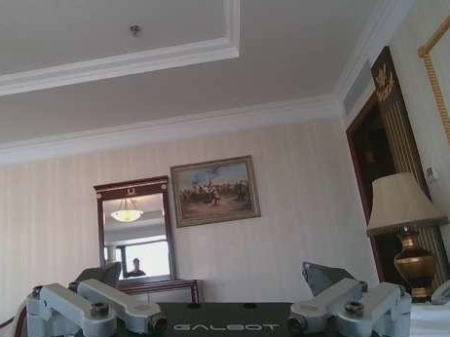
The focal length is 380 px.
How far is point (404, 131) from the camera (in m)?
2.465
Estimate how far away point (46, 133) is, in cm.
385.1
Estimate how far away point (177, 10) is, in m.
2.535
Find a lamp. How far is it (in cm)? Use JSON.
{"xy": [400, 207], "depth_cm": 209.4}
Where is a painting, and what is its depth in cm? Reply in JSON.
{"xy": [214, 191], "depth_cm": 365.7}
